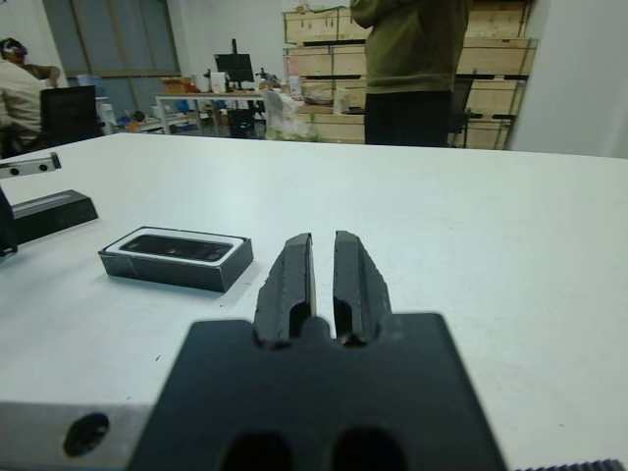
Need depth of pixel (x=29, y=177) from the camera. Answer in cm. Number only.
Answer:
49.2
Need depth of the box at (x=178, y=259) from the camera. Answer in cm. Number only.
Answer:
21.8
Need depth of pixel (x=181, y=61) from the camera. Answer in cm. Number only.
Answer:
428.0
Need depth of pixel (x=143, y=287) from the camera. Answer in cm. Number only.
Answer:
22.4
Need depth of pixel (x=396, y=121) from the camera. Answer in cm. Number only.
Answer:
117.1
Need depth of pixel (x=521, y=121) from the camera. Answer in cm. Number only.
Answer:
215.3
